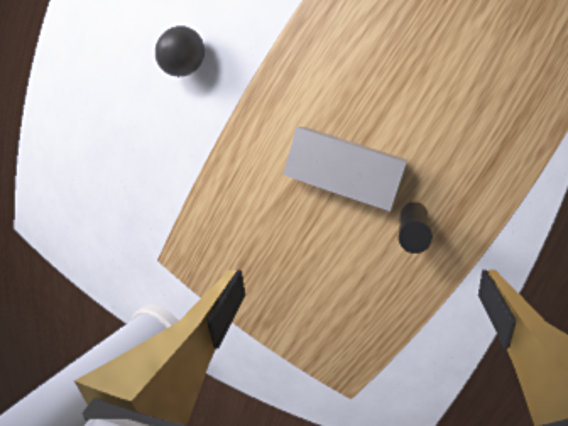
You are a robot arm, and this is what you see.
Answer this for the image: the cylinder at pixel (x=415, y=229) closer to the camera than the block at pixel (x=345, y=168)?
Yes
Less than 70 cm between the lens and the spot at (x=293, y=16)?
Yes
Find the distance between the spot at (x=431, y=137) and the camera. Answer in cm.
About 33 cm
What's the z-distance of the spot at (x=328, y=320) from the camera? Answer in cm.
About 41 cm
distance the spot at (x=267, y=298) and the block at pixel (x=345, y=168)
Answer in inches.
About 7 in
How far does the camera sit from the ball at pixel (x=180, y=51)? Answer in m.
About 0.34 m
